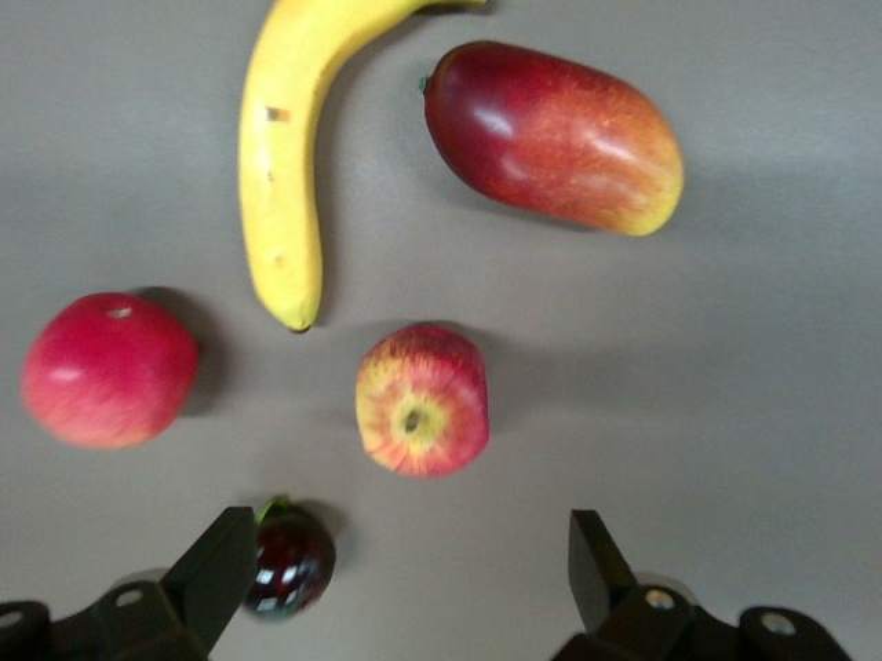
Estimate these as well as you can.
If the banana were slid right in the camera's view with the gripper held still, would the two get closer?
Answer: Yes
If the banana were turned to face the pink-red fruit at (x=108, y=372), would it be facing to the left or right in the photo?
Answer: Left
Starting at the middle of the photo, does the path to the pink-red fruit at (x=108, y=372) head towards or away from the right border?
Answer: Away from
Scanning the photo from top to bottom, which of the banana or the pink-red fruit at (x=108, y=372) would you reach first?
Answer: The banana
